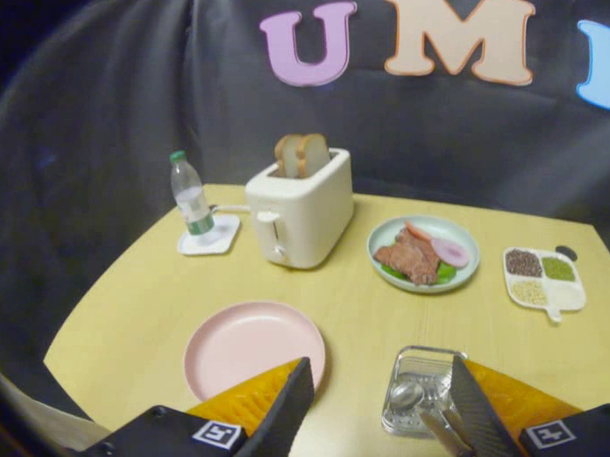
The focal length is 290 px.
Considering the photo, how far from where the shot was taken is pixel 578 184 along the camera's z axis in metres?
0.491

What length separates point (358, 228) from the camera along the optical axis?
61.7 cm

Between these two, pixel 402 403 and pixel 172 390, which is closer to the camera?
pixel 402 403

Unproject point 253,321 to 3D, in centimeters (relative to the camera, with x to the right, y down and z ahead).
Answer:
(-8.8, 16.0, 43.1)

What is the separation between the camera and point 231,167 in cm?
101.4

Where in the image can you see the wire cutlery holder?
(421, 363)

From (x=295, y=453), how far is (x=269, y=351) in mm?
171

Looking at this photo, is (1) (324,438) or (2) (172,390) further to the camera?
(2) (172,390)

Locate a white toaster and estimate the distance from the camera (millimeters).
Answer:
(300, 208), 447 millimeters

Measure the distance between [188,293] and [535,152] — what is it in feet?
2.819

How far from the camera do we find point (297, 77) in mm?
710

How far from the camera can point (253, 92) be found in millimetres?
795

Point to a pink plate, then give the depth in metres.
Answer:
[244, 344], 0.397 metres

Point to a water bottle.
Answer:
(189, 195)

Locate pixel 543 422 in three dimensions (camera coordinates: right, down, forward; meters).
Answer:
(0.070, 0.074, 0.048)

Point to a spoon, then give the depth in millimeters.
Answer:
[407,396], 258 millimeters

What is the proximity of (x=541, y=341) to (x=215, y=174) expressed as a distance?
1.123 m

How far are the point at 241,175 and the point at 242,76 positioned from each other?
15.71 inches

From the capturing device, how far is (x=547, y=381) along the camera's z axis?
23.3cm

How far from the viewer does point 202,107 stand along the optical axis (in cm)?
90.1

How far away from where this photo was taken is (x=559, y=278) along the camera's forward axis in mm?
356

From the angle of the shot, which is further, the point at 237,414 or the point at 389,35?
the point at 389,35
